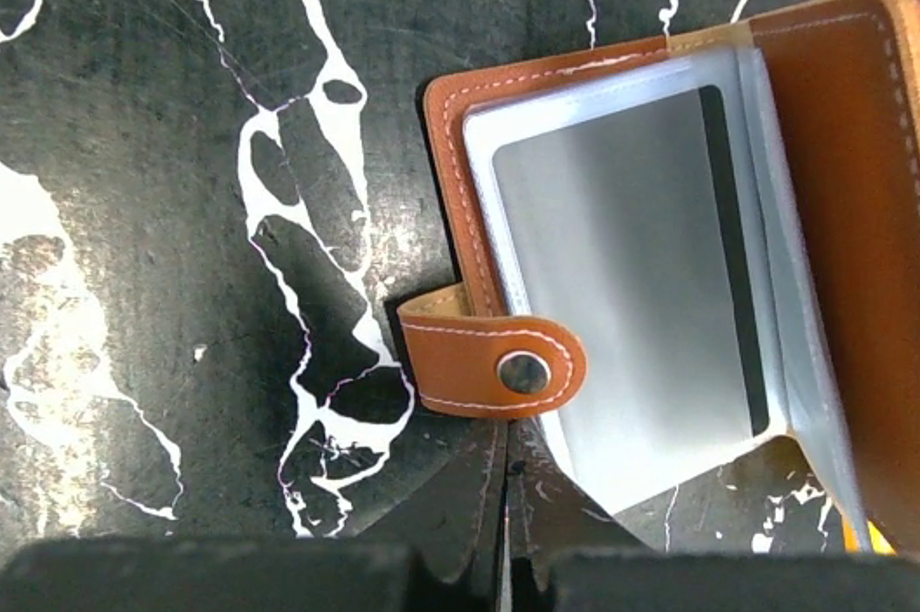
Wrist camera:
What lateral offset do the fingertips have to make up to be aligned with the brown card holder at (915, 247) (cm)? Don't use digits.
right: six centimetres

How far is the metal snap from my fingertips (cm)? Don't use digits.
two centimetres

